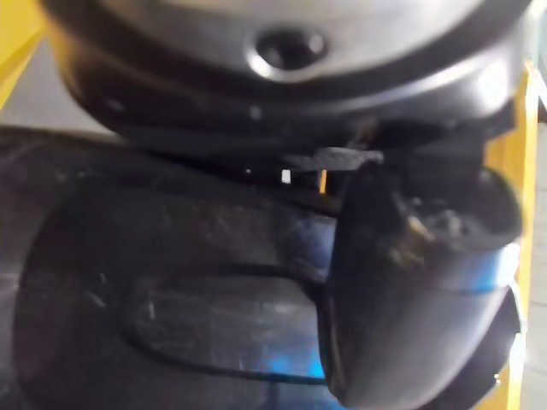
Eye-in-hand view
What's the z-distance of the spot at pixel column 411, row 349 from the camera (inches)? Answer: 2.4 in
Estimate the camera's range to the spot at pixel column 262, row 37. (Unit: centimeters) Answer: 4.0 cm
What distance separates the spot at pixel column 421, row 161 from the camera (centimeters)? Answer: 5.1 cm
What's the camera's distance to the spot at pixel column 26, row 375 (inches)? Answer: 2.4 in
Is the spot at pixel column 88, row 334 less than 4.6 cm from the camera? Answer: no
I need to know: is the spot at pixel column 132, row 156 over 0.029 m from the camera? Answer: yes
